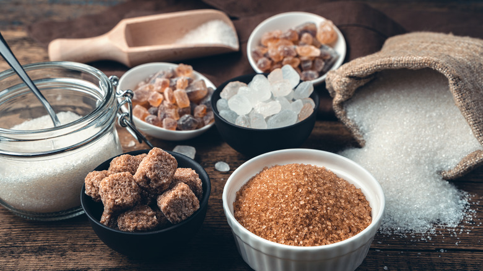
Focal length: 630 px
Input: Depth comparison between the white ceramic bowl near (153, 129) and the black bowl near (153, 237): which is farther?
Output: Of the white ceramic bowl near (153, 129) and the black bowl near (153, 237), the one with the larger depth is the white ceramic bowl.
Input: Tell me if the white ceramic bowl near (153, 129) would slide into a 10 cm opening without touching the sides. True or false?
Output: true
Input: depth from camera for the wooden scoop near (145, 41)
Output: The wooden scoop near (145, 41) lies at roughly 57.0 cm from the camera.
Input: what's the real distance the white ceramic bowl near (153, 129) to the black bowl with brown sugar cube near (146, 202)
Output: Measured point to point, the white ceramic bowl near (153, 129) and the black bowl with brown sugar cube near (146, 202) are 10.4 cm apart.
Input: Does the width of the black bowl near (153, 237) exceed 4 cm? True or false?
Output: true
